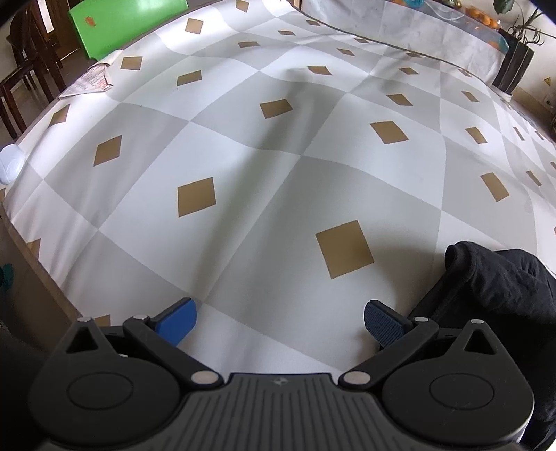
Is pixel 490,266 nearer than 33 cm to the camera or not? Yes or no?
Yes

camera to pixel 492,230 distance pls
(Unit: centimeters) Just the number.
22.4

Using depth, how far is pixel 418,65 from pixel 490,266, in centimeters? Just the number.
63.5

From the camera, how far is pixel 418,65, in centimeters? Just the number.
50.1

